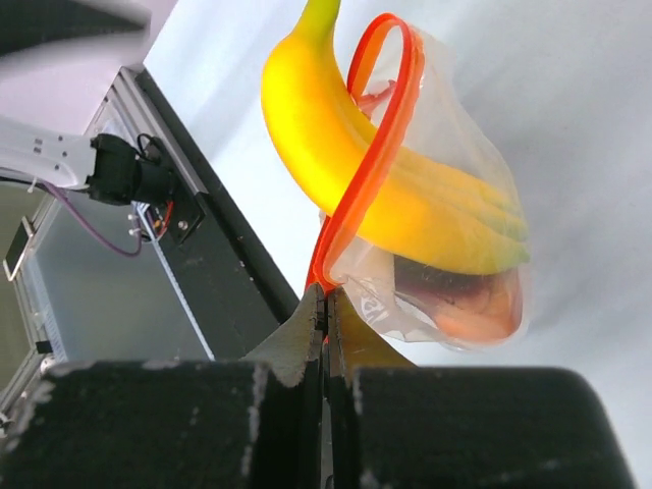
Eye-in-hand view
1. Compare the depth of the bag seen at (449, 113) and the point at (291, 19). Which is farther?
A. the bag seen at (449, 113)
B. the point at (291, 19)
B
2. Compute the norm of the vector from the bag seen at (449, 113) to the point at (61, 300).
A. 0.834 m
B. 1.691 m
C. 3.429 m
A
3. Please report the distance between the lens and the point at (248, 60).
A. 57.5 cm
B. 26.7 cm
A
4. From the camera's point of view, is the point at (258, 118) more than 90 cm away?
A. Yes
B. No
B
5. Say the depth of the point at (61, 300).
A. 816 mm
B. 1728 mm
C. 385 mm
A
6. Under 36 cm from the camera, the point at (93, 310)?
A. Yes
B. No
B
